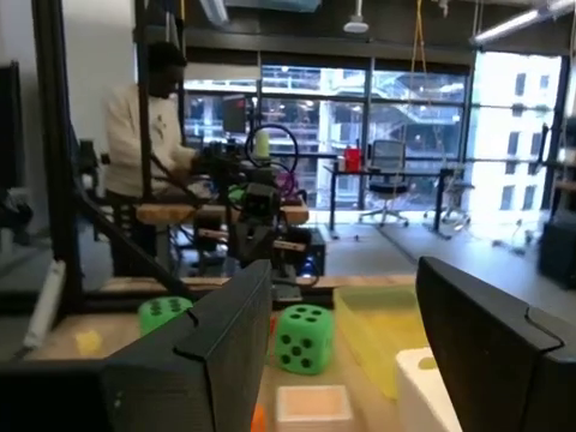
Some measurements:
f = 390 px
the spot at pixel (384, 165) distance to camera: 15 feet
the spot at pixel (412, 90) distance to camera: 15 feet
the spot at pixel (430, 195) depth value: 15 feet
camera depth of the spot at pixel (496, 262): 12 feet
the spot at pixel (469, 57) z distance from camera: 14 feet
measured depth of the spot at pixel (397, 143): 15 feet
